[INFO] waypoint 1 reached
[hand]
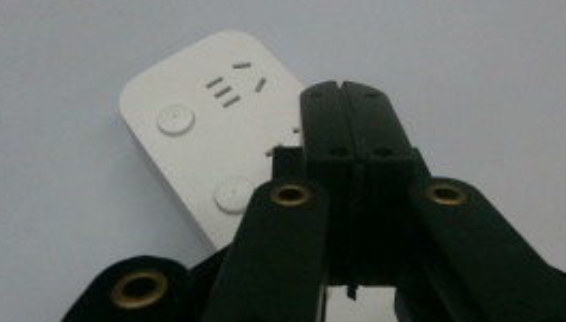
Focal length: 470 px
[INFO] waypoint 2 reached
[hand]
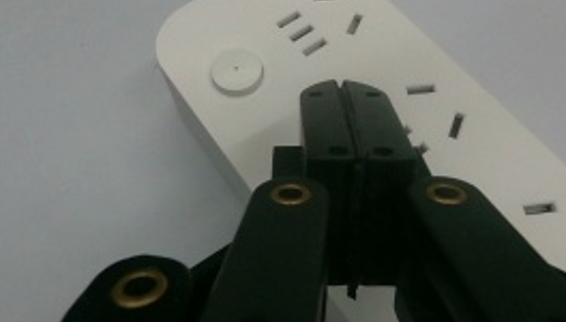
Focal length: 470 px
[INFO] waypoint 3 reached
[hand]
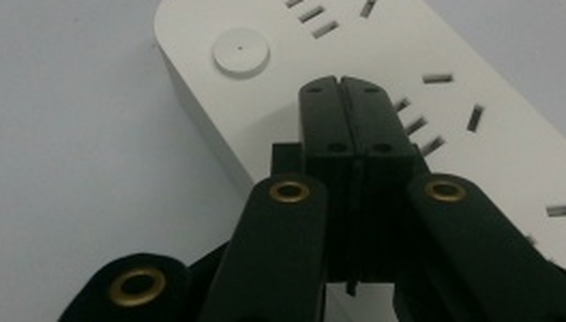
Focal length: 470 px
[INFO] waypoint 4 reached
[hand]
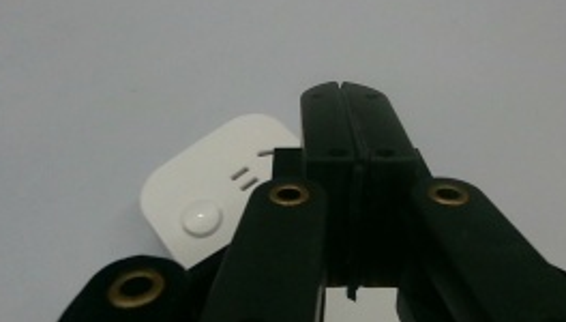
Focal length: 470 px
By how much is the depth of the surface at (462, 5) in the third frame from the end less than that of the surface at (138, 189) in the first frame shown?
3.0 cm
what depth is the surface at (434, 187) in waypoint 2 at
7.6 cm
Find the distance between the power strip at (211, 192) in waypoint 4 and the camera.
18.2 cm
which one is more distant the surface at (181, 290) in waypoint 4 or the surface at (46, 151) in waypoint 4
The surface at (46, 151) in waypoint 4
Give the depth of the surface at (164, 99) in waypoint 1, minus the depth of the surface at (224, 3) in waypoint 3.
6.4 cm
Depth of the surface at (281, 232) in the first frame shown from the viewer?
6.7 cm
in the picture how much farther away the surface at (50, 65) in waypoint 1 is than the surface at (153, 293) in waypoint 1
18.2 cm
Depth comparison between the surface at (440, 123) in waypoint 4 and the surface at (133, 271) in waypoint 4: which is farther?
The surface at (440, 123) in waypoint 4
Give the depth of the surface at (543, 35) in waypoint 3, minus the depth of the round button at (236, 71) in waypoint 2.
3.2 cm
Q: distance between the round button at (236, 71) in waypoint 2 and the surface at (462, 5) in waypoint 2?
10.2 cm
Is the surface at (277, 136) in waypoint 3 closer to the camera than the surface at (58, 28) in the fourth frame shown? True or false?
True
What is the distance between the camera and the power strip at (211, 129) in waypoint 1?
18.2 cm
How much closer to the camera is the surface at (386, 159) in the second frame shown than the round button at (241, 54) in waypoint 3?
3.9 cm
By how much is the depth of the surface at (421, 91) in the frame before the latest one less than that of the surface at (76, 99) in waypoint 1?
12.0 cm
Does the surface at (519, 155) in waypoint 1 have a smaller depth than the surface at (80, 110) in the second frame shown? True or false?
False
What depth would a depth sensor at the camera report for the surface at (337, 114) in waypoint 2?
9.2 cm
